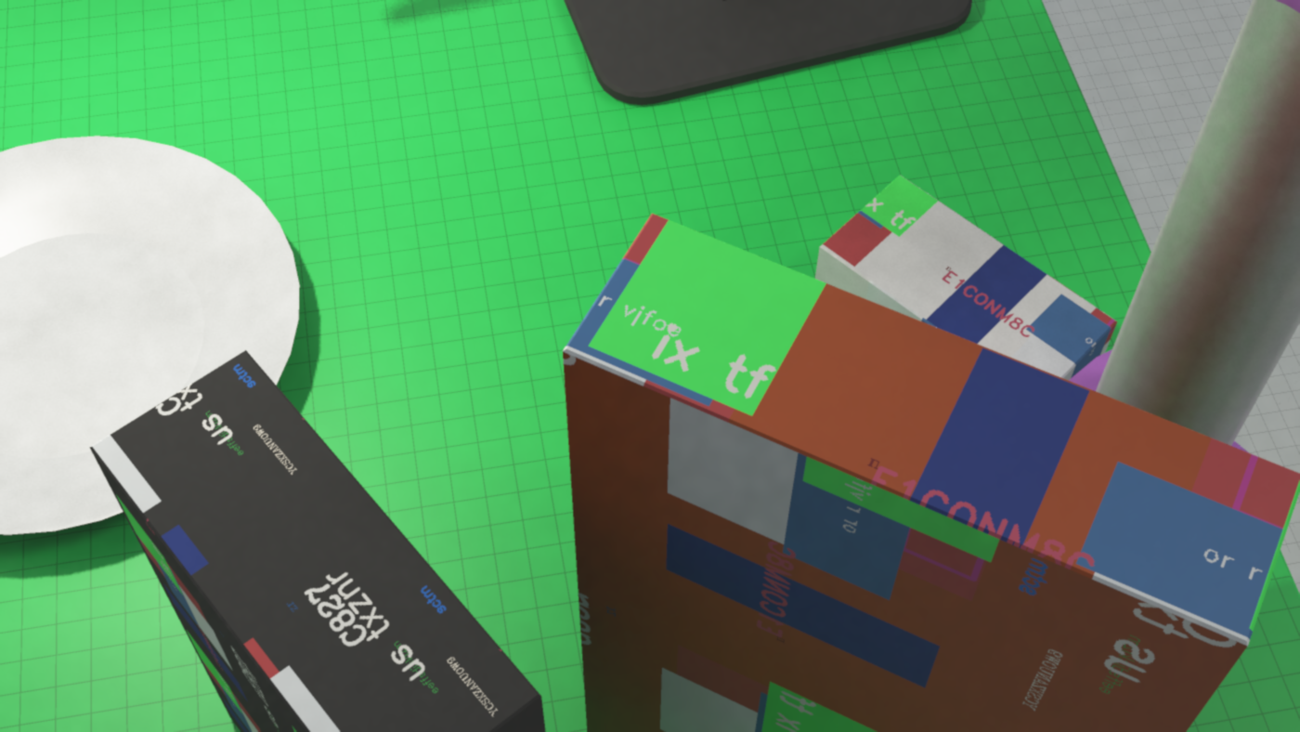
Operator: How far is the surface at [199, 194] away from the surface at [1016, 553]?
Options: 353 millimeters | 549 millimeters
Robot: 549 millimeters
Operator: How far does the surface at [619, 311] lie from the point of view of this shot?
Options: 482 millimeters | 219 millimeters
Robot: 482 millimeters
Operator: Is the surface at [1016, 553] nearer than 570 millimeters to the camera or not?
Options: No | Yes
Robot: Yes
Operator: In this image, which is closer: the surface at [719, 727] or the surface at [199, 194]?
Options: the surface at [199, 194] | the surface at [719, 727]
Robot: the surface at [719, 727]
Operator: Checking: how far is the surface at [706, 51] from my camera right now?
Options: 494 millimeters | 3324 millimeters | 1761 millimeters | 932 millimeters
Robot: 932 millimeters
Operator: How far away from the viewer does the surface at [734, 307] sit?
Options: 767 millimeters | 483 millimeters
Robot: 483 millimeters
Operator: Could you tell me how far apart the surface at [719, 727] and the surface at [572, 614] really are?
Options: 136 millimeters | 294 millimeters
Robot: 136 millimeters
